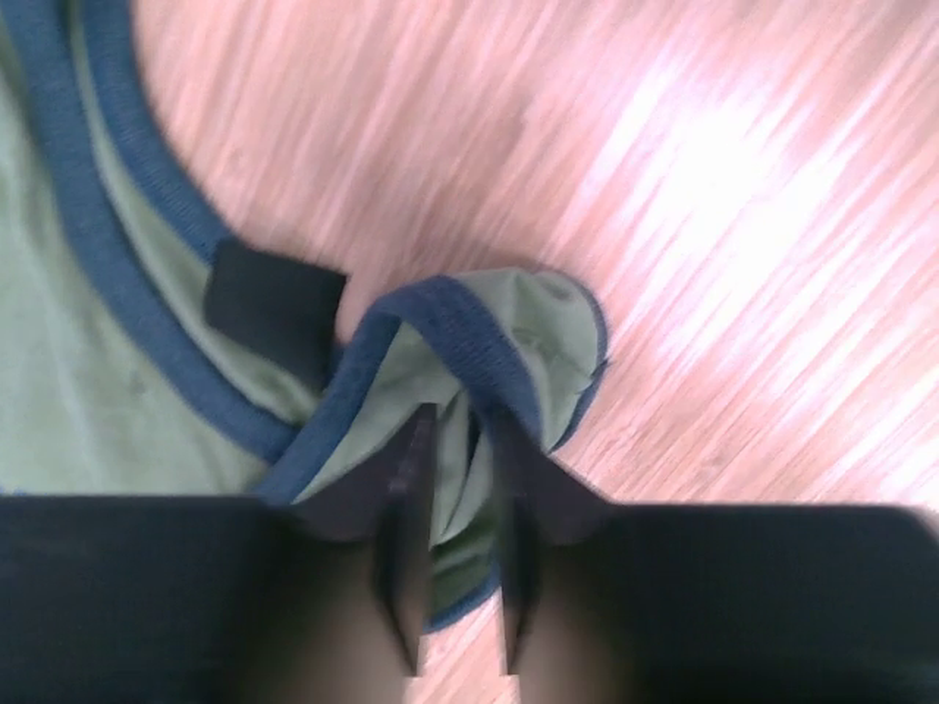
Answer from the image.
fingers to the navy-edged strap at pixel (37, 28) how far
Tell me briefly. Around 0.162 metres, I'd say.
